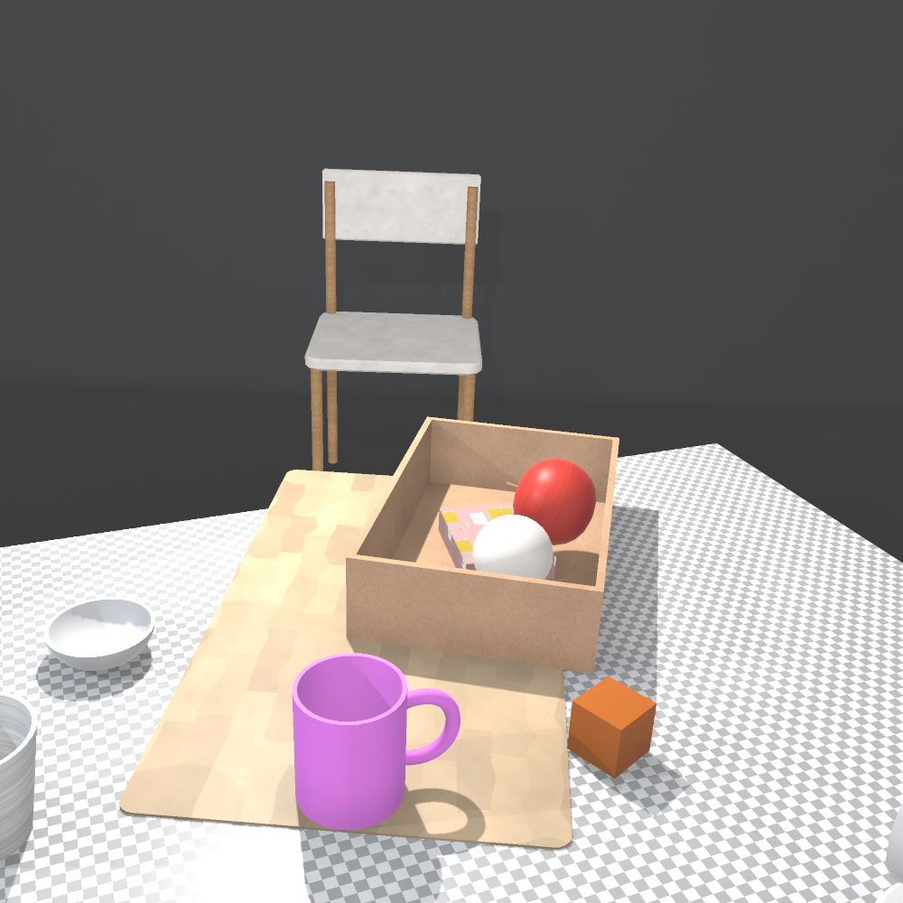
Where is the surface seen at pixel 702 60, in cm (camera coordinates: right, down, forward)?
(76.3, -119.3, 306.5)

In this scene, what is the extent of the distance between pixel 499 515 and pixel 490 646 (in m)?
0.193

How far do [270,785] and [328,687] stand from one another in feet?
0.244

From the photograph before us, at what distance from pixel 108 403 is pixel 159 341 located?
0.875 ft

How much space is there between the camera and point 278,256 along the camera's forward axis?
129.88 inches

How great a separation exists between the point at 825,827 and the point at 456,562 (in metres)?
0.381

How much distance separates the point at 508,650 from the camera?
31.12 inches

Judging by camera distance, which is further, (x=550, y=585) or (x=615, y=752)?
(x=550, y=585)

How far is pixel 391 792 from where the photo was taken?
2.077ft

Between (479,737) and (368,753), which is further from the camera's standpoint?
(479,737)

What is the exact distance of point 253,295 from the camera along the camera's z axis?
335.3 cm

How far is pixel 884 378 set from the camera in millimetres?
3498

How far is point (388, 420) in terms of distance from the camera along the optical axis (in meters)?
3.314

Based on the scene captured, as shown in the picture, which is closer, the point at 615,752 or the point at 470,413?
the point at 615,752

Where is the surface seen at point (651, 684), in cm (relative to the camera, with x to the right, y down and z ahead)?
(15.5, 18.0, 77.8)

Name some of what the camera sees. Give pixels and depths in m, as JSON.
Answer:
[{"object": "bowl", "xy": [100, 632], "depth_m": 0.803}, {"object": "ball", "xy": [513, 547], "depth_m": 0.807}]

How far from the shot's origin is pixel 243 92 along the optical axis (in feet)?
10.137

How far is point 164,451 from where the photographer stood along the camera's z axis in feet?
9.932
